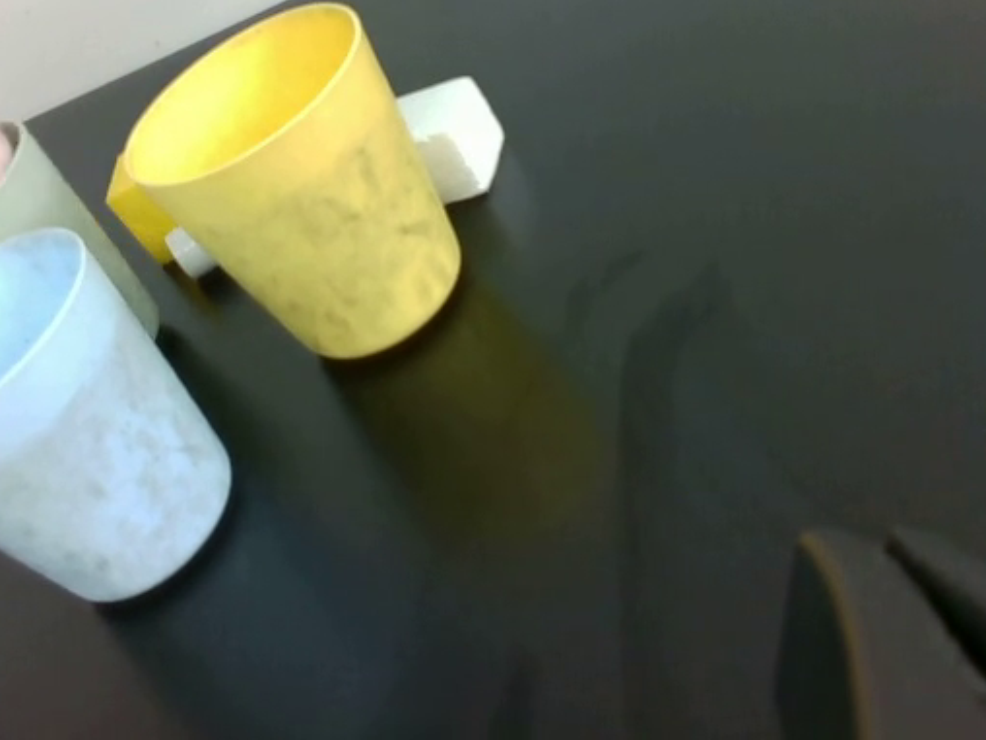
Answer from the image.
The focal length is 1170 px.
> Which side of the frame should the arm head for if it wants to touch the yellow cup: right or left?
left
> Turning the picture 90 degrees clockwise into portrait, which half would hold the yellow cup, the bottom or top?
top
